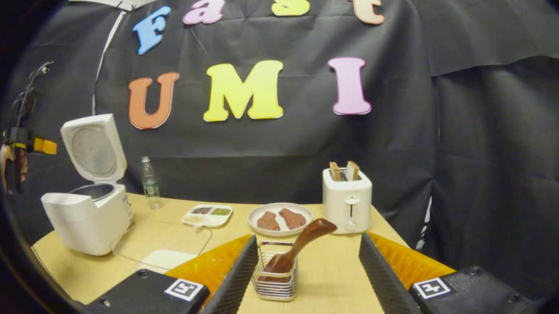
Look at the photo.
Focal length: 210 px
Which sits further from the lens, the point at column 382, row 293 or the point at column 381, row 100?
the point at column 381, row 100
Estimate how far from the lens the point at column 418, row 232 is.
0.860 meters
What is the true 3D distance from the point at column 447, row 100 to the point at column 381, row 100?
0.328 meters
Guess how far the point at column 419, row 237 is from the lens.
0.861 meters
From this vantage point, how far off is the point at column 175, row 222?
0.612 meters
